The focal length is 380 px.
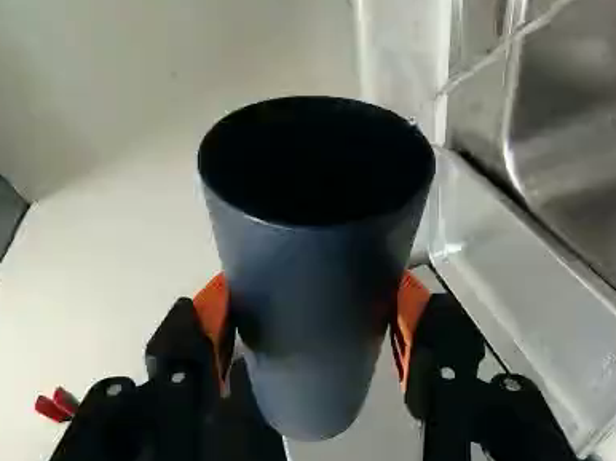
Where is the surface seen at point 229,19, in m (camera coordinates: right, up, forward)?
(-0.083, 0.220, 0.388)

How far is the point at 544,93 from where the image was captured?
0.354 meters

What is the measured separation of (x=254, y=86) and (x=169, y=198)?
0.608 ft

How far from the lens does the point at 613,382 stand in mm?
350

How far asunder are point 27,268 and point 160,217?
0.630 feet

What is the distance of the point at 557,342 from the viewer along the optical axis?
16.32 inches

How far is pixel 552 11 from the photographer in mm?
306

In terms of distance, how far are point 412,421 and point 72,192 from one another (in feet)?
1.633

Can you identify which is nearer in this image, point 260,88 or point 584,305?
point 584,305

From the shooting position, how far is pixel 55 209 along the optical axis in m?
0.475

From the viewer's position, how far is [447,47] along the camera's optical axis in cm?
42.3

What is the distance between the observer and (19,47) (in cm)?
36.0

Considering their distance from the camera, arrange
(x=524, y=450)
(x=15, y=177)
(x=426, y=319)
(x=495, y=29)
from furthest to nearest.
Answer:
(x=15, y=177) → (x=495, y=29) → (x=426, y=319) → (x=524, y=450)

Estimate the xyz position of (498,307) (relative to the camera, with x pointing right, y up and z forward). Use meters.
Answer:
(0.255, -0.103, 0.515)

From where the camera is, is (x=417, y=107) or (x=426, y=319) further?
(x=417, y=107)

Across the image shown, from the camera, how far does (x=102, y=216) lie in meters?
0.496

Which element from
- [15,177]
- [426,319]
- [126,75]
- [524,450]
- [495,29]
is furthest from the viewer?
[15,177]

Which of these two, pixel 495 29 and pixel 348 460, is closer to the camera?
pixel 495 29

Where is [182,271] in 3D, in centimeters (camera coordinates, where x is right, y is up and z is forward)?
(-19.3, -6.4, 58.8)

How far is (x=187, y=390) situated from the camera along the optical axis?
0.398 ft

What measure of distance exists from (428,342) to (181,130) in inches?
15.76

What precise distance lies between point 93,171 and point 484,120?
17.81 inches

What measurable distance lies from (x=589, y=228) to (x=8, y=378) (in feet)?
2.778
